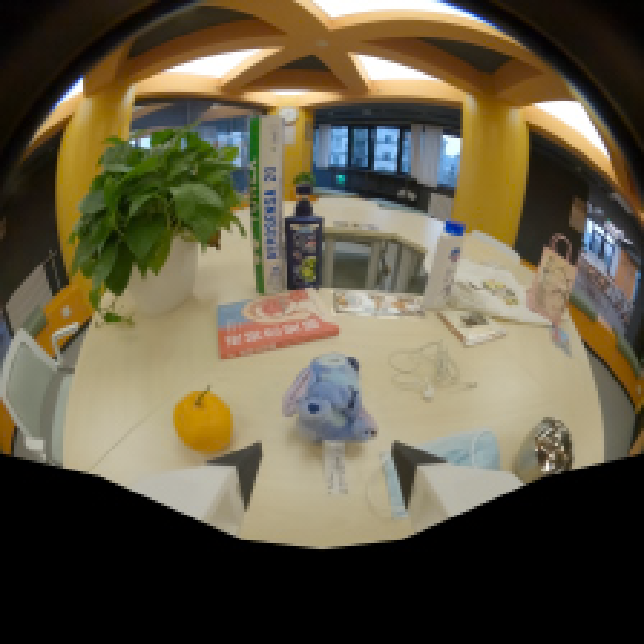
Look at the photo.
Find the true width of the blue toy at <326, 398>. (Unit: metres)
about 0.084 meters
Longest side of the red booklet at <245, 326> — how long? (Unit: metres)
about 0.205 meters
